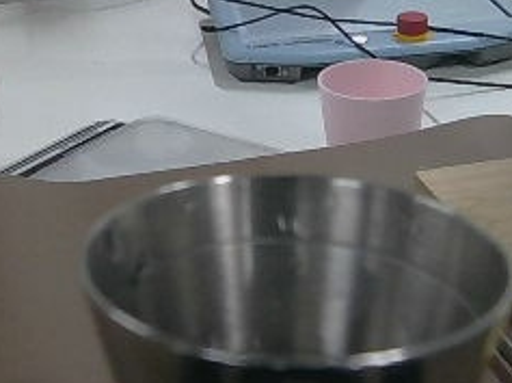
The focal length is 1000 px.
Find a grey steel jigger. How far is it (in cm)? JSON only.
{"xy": [307, 373], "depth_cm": 15.8}
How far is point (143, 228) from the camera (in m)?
0.227
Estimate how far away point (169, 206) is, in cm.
23.1
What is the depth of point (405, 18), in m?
0.910
